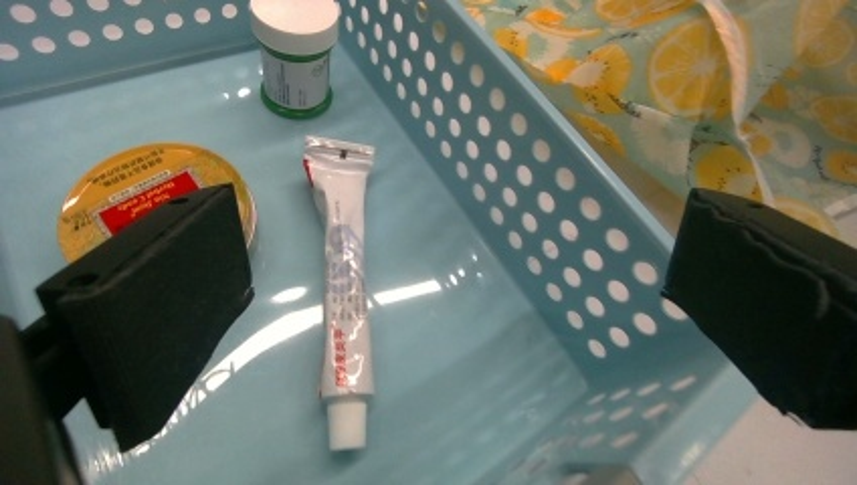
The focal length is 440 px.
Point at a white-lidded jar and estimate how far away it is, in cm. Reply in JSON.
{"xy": [296, 25], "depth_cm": 19.8}
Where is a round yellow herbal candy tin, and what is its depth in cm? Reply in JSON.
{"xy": [150, 174], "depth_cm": 18.2}
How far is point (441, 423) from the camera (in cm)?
18.1
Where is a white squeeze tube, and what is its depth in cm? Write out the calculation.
Position in the image: (338, 160)
Endpoints: (338, 140), (338, 449)
Apparent size = 449 − 140 = 309 px
True size ≈ 13.7 cm
Depth = focal length × true size / apparent size = 440 × 13.7 / 309 = 19.5 cm
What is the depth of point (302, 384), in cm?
17.7
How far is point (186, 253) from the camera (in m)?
0.068
